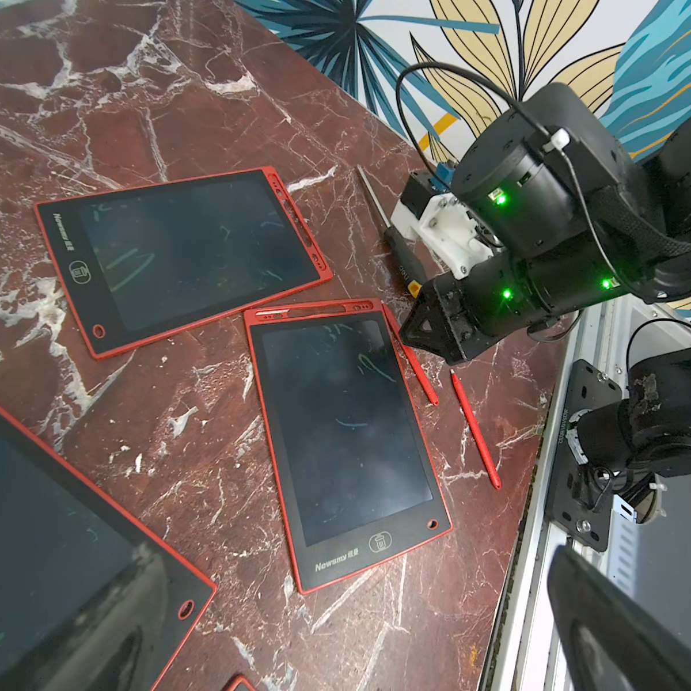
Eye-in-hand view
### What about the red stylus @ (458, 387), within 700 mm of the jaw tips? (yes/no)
Yes

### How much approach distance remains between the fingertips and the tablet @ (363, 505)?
Roughly 171 mm

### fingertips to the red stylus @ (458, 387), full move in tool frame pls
Right 109 mm; down 135 mm; forward 283 mm

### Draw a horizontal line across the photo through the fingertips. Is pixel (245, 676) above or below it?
Below

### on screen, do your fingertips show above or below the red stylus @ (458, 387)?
Below

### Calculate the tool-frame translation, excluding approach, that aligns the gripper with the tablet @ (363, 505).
Right 6 mm; down 173 mm

